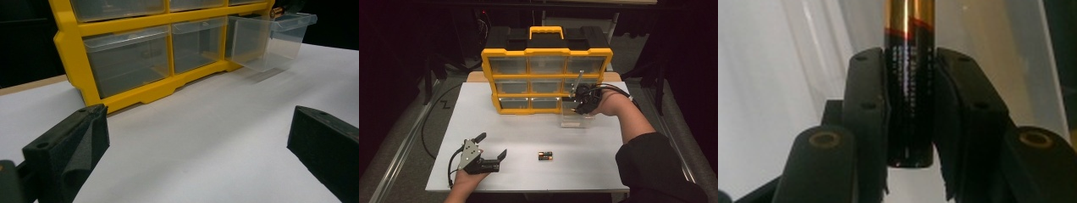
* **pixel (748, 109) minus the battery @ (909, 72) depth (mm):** 111
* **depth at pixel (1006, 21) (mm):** 202
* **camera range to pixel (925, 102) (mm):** 101
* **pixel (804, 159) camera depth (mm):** 66
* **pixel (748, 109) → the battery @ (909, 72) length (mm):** 141
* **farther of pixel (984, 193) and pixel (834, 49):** pixel (834, 49)
